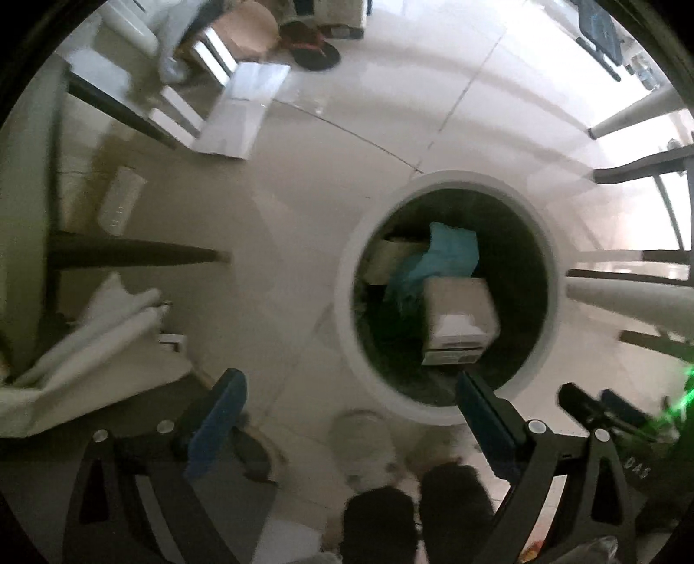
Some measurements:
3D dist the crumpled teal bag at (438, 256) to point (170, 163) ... 673 mm
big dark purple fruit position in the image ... not in this picture
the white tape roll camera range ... no white tape roll visible
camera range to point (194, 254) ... 388 mm
